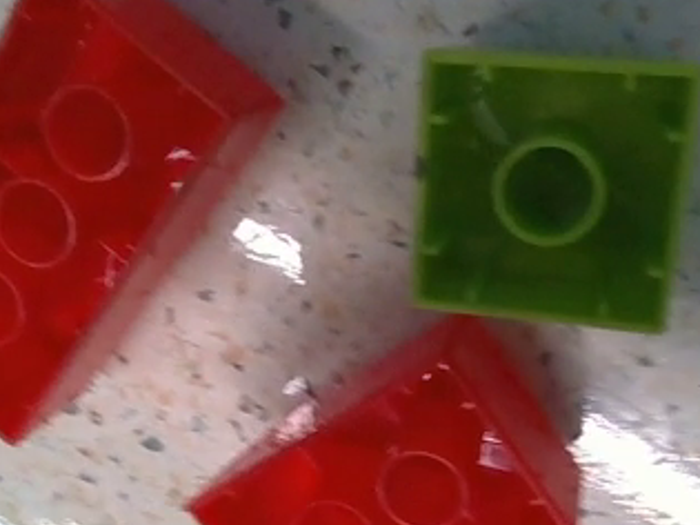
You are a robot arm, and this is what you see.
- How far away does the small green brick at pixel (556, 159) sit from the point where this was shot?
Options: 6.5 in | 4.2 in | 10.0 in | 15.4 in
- 4.2 in
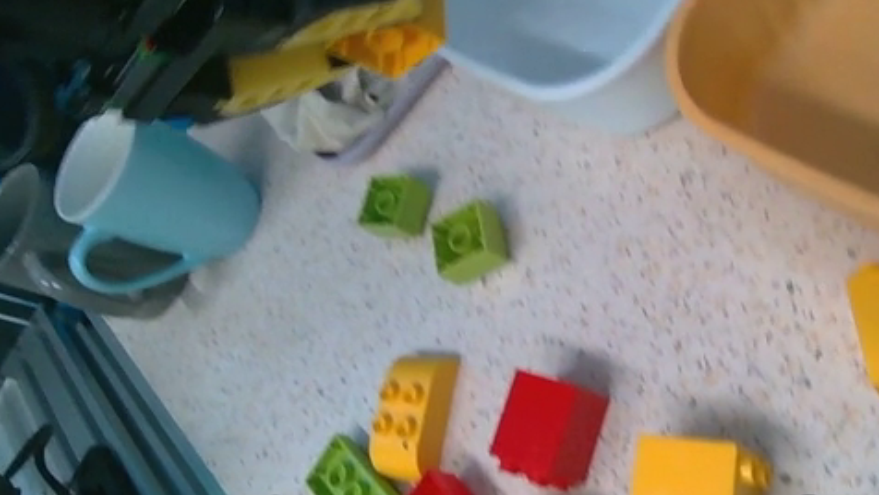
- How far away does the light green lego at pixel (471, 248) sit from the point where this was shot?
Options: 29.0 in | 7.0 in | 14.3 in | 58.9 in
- 14.3 in
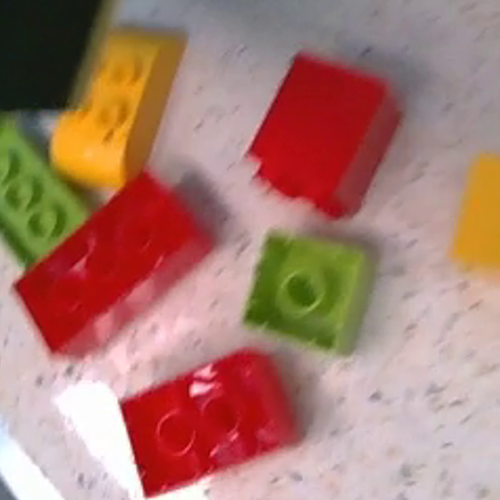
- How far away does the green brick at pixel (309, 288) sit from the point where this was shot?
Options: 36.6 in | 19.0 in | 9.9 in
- 9.9 in
